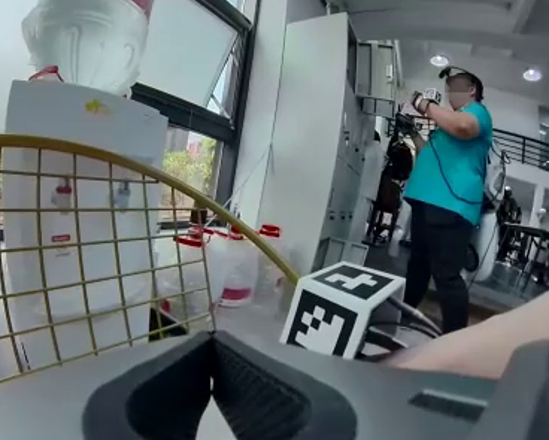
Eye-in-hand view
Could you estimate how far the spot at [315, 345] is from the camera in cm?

16.3 centimetres

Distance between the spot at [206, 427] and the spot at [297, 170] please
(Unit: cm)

125.5 centimetres

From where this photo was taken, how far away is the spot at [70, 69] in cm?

24.6 centimetres

